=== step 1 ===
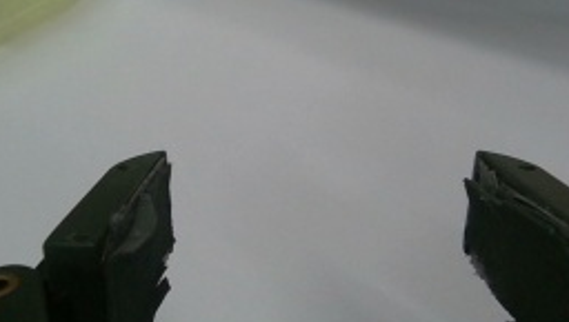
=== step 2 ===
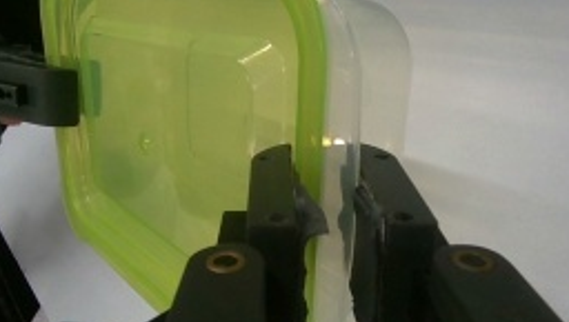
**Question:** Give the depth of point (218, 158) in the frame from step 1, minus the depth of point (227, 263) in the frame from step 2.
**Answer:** 13.8 centimeters.

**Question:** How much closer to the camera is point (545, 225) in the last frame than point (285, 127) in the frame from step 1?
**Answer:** 6.2 centimeters.

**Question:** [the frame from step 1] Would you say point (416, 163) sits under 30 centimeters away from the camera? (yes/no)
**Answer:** Yes.

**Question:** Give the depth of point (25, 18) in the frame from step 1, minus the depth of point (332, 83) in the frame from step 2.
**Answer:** 22.7 centimeters.

